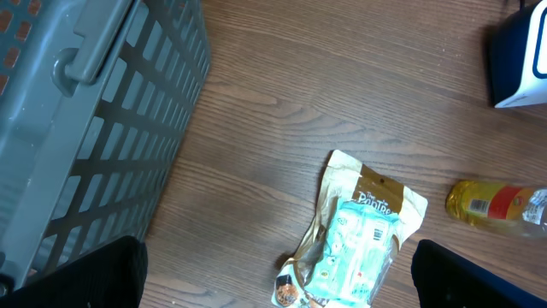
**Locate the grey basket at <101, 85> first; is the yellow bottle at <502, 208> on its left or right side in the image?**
Right.

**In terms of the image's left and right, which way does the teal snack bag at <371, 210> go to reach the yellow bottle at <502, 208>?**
Right.

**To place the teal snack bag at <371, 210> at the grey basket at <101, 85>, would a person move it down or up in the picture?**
Up.

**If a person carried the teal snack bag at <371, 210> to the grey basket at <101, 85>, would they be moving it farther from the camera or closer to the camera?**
Closer.

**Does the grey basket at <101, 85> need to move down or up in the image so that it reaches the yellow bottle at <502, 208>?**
Down.

